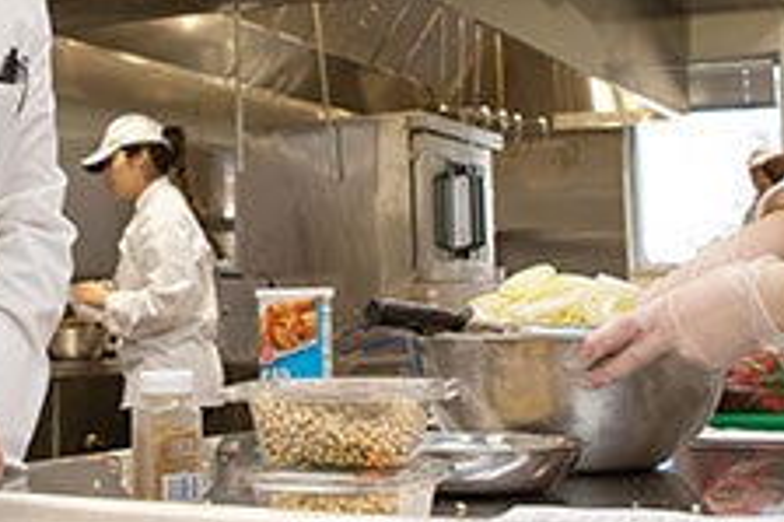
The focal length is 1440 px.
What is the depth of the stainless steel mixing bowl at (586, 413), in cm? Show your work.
Opposite edges: (412, 342), (705, 427)
Physical size ~ 32.7 cm
Size in the image = sqrt((705 - 412)**2 + (427 - 342)**2) = 305 px
Depth = focal length * physical size / size in the image = 1440 * 32.7 / 305 = 154.4 cm
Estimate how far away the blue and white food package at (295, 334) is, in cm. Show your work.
Opposite edges: (295, 287), (295, 380)
Physical size ~ 18.9 cm
Size in the image = 380 - 287 = 93 px
Depth = focal length * physical size / size in the image = 1440 * 18.9 / 93 = 292.6 cm
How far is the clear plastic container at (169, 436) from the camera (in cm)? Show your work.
Opposite edges: (170, 368), (169, 501)
Physical size ~ 12.0 cm
Size in the image = sqrt((170 - 169)**2 + (501 - 368)**2) = 133 px
Depth = focal length * physical size / size in the image = 1440 * 12.0 / 133 = 129.9 cm
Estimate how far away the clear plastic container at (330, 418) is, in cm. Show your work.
Opposite edges: (239, 390), (445, 390)
Physical size ~ 17.7 cm
Size in the image = 445 - 239 = 206 px
Depth = focal length * physical size / size in the image = 1440 * 17.7 / 206 = 123.7 cm
